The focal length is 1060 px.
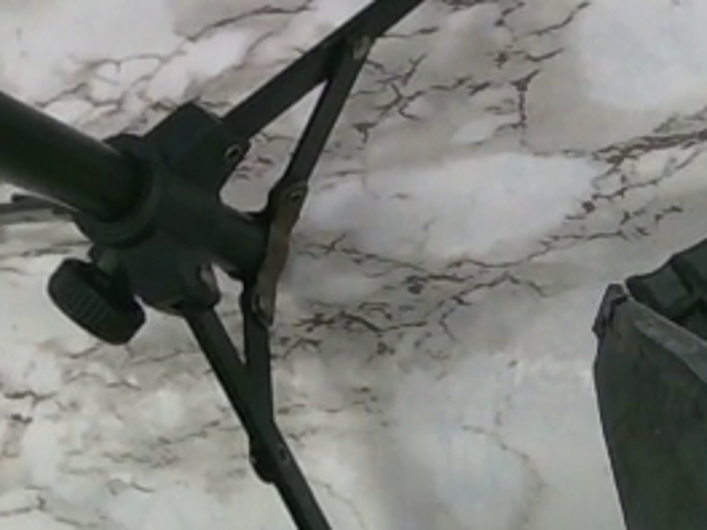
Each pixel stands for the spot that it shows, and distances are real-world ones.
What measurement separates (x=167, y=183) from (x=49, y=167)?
0.097 feet

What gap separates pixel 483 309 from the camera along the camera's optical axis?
24.7 cm

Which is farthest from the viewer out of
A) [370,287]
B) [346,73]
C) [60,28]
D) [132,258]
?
[60,28]

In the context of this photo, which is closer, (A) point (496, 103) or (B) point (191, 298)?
(B) point (191, 298)

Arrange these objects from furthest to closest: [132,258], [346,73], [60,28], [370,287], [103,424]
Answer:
[60,28] → [103,424] → [370,287] → [346,73] → [132,258]

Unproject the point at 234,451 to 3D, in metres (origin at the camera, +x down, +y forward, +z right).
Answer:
(0.046, 0.264, -0.030)

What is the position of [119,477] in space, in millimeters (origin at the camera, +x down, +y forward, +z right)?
(55, 275, -61)

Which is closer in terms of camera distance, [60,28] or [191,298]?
[191,298]

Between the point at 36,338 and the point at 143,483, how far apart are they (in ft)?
0.179

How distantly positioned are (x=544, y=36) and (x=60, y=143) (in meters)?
0.127

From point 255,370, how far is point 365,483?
3.9 centimetres

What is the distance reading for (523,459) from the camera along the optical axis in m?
0.237

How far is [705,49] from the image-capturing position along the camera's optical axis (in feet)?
0.783

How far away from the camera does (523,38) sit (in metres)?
0.256

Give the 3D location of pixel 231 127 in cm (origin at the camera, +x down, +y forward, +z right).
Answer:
(-2.9, 22.0, -2.6)

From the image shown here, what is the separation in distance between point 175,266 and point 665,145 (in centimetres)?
11.3

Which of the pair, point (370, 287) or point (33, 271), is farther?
point (33, 271)

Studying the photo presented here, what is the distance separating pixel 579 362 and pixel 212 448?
9.4 cm

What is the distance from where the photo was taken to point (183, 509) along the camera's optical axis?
0.874 feet

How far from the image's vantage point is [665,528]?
0.408 feet

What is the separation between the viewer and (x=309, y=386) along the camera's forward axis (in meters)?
0.260

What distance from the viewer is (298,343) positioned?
26.3 cm

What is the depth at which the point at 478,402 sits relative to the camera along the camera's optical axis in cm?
24.3
